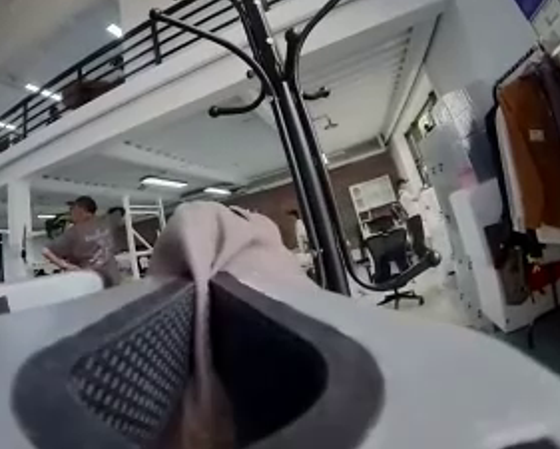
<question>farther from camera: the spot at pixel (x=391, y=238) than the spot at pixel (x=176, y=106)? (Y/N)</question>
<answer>Y</answer>
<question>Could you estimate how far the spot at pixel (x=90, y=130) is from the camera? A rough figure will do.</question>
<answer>Maybe 2.7 m.</answer>
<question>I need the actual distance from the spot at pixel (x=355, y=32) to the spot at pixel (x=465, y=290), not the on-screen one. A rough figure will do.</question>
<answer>2.6 m or so.</answer>
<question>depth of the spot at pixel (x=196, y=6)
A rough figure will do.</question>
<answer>The depth is 2.5 m.</answer>
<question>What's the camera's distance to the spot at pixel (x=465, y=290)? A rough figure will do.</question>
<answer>Somewhere near 3.0 m.</answer>
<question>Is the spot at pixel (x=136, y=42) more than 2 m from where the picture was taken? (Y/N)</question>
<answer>Y</answer>
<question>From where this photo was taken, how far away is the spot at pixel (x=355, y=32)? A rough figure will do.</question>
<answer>Somewhere near 2.0 m.</answer>
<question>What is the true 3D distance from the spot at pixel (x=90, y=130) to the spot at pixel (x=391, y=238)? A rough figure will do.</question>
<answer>3.7 m</answer>
